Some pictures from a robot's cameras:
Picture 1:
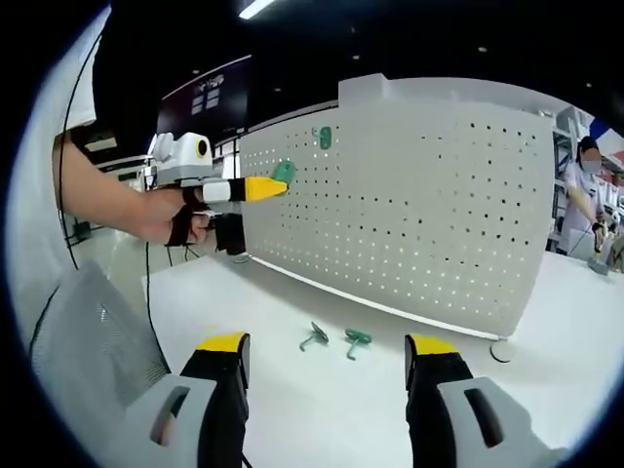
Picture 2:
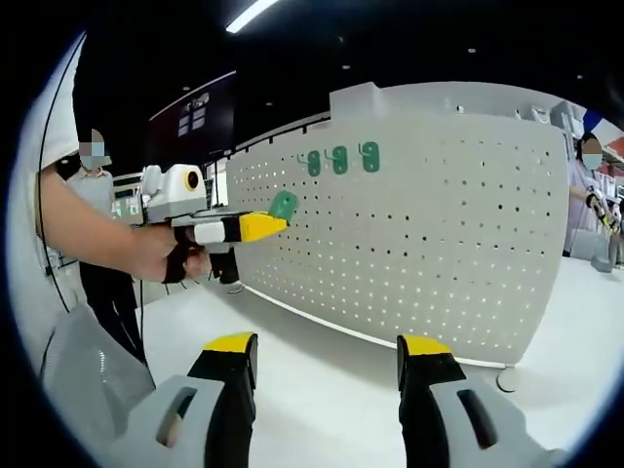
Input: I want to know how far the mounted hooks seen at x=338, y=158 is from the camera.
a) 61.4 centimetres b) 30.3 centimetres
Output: b
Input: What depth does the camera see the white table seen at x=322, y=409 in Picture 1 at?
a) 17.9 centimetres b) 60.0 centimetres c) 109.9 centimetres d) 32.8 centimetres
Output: a
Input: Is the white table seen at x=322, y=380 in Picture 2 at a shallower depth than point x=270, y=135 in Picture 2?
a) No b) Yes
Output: b
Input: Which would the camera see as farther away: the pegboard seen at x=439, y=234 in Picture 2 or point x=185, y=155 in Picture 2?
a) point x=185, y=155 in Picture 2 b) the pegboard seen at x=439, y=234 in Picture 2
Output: a
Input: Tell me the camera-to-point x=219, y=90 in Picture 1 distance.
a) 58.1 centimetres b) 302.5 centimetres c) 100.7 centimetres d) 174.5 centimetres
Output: a
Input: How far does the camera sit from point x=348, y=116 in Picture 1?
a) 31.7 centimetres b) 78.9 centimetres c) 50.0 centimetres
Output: a
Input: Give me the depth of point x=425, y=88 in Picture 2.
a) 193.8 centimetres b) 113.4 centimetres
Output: a
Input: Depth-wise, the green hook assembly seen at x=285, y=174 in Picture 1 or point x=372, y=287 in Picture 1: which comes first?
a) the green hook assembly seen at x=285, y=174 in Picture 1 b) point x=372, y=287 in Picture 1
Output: a
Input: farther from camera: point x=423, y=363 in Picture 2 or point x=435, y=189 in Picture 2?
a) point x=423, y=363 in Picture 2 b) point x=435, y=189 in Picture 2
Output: b
